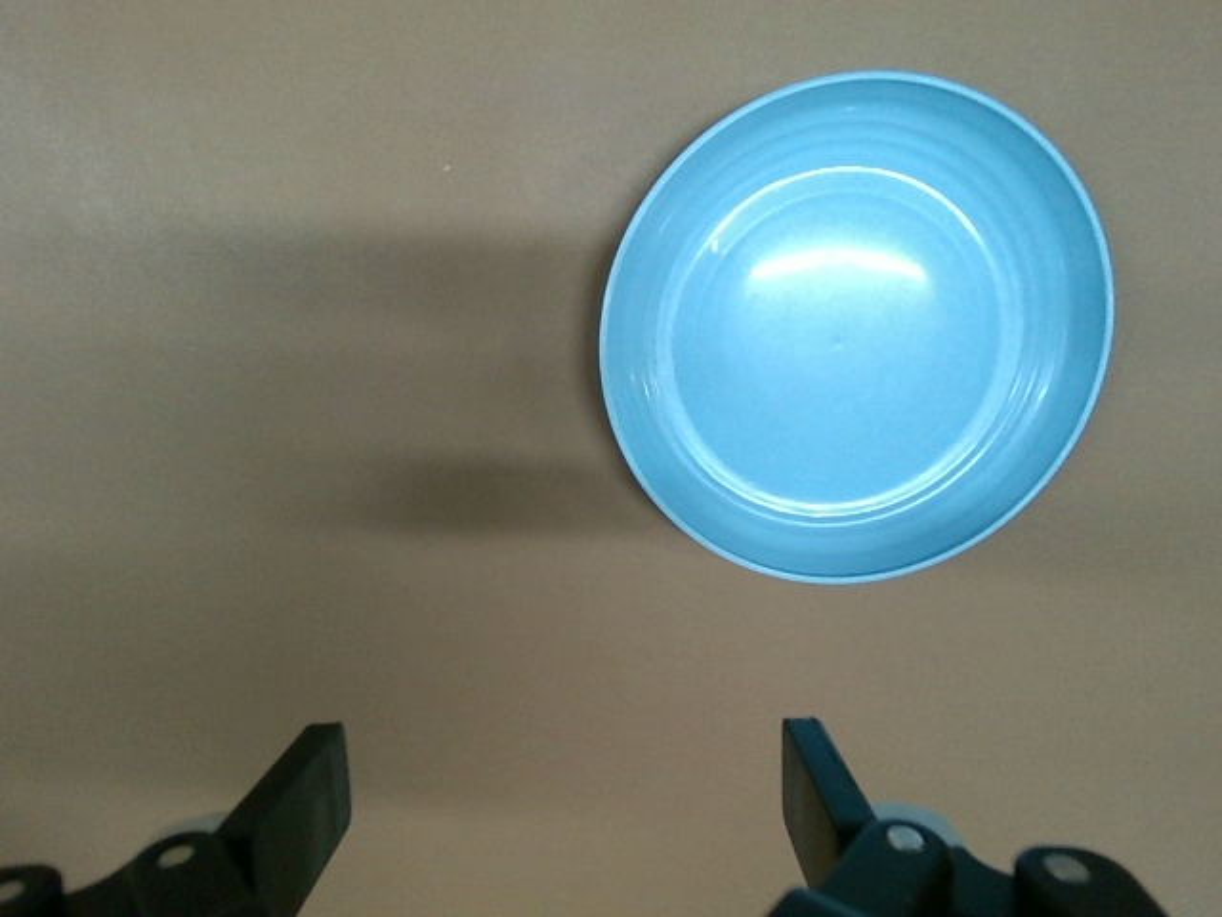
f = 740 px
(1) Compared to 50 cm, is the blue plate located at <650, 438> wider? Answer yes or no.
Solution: No
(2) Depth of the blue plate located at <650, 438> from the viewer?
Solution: 30.4 cm
